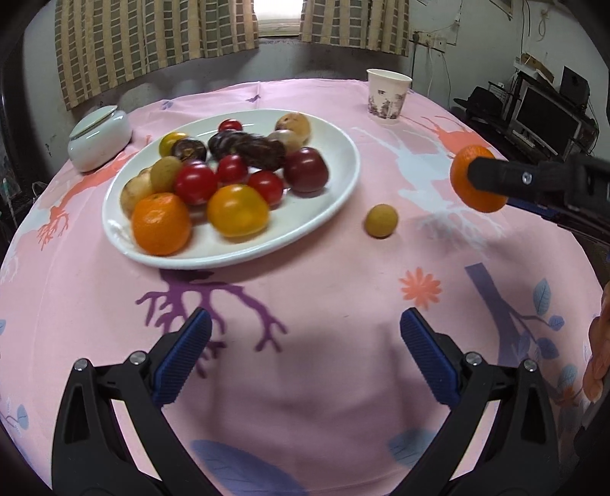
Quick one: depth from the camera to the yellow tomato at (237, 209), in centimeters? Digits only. 14.8
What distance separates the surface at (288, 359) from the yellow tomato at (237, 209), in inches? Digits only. 3.9
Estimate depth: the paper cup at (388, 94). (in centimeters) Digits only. 28.9
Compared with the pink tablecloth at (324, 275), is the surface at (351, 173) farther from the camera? Yes.
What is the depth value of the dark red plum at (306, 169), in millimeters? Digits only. 178
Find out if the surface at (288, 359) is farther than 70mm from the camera Yes.
